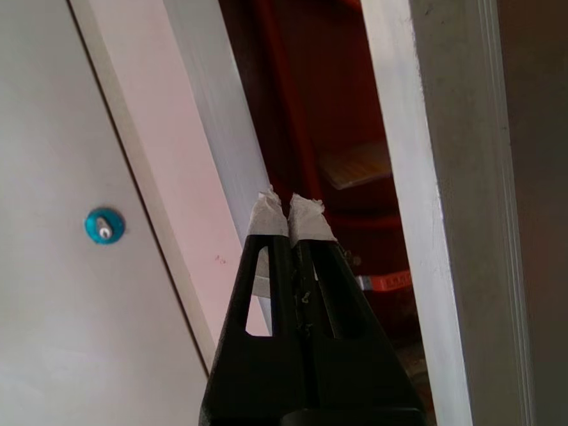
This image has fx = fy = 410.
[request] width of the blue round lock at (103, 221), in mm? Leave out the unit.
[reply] 51
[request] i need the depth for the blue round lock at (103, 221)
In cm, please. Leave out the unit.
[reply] 53.9
